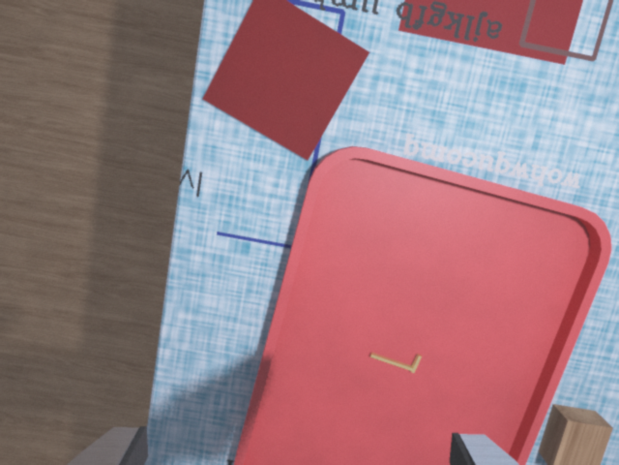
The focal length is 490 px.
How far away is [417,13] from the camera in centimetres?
32.3

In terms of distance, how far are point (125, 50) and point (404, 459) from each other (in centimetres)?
100.0

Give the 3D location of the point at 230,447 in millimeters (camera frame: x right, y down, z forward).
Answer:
(-62, 169, 391)

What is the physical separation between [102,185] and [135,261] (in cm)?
18.9

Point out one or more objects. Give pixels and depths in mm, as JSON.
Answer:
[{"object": "tray", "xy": [427, 295], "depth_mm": 362}, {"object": "tile", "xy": [285, 75], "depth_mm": 328}, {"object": "hex key", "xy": [397, 362], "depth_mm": 369}, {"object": "block", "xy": [574, 437], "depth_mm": 365}]

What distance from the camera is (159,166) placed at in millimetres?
1117

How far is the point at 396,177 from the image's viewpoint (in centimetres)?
34.3

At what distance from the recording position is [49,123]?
1.095 m

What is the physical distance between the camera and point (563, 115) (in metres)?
0.338

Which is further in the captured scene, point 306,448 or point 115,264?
point 115,264

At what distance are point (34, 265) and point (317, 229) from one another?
104.8cm

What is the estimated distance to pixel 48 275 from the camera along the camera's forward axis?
3.839ft

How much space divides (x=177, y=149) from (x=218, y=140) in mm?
813

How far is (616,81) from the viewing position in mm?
333

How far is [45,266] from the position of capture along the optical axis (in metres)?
1.166

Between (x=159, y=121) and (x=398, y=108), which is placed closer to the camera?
(x=398, y=108)

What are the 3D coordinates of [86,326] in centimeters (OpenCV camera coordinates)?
(-54.0, 22.9, 119.8)

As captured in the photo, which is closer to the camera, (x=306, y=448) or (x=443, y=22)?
(x=443, y=22)
